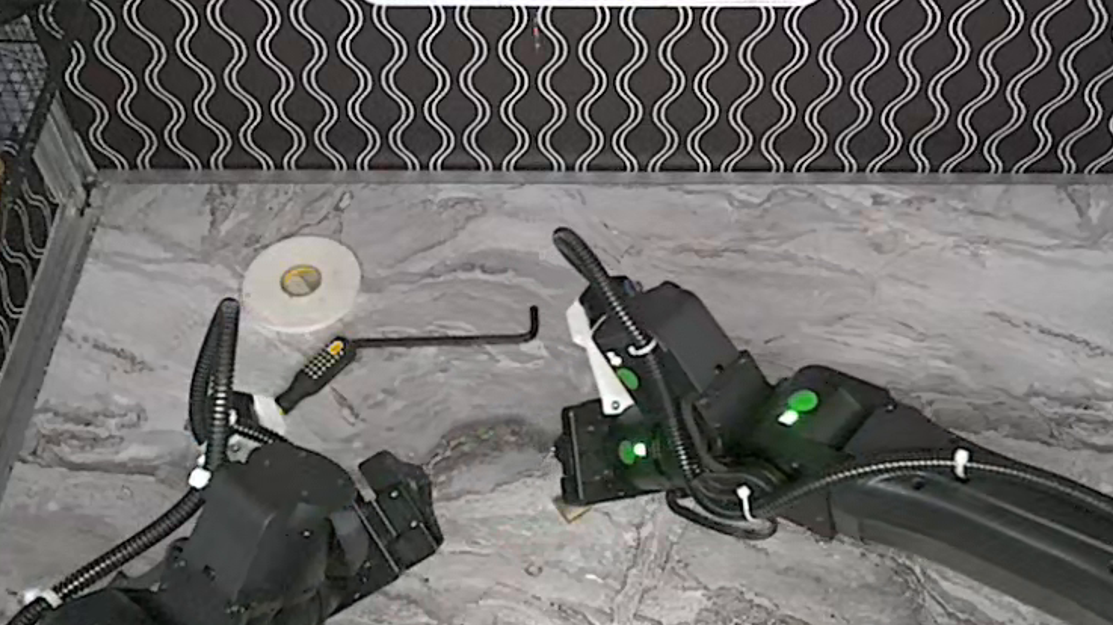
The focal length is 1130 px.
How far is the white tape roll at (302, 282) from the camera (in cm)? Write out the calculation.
Edges: (252, 257), (351, 306)
Real size ≈ 11.7 cm
Apparent size = √((351 - 252)² + (306 - 257)²) = 110 px
Distance = focal length × real size / apparent size = 1130 × 11.7 / 110 = 120.2 cm
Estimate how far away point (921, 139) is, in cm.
122.3
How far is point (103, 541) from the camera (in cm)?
95.7
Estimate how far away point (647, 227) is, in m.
1.18
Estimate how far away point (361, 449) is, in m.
1.01
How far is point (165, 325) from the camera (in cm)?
109.8
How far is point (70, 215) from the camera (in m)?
1.25
